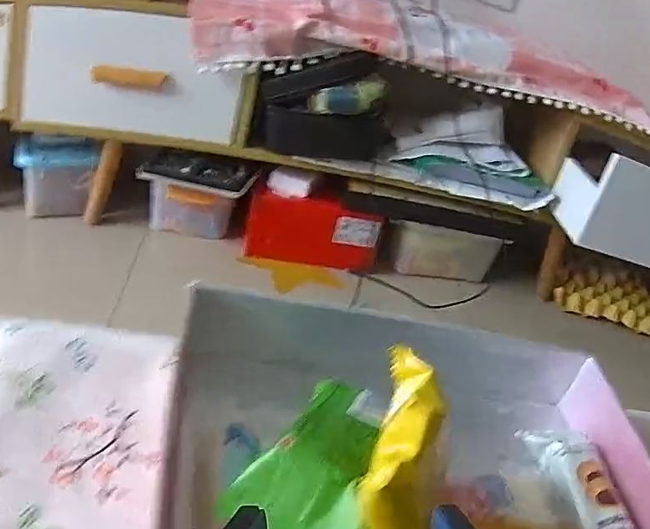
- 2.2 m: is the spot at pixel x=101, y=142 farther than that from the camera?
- nope
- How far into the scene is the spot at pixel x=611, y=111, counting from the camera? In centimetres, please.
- around 93.4 cm
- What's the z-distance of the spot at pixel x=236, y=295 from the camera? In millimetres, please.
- around 304 mm
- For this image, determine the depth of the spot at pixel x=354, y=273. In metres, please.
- around 1.051 m
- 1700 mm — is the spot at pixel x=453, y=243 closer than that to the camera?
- yep
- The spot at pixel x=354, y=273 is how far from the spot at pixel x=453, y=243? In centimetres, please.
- around 17.8 cm
